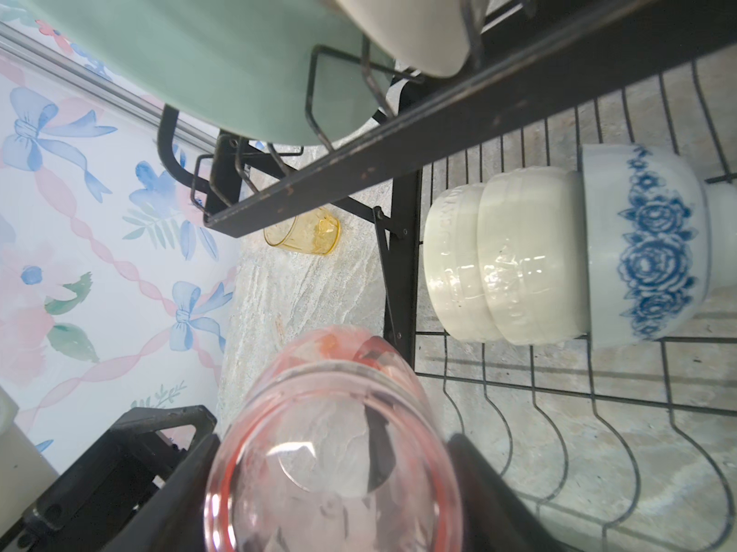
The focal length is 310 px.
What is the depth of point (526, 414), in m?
0.250
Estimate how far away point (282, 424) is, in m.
0.076
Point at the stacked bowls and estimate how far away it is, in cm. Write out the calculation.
Pixel: (512, 267)
Endpoints: (584, 149), (588, 331)
Size in the image = √((588 − 584)² + (331 − 149)²) = 182 px
Real size ≈ 9.2 cm
Depth = focal length × real size / size in the image = 310 × 9.2 / 182 = 15.7 cm
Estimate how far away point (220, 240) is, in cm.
76.8
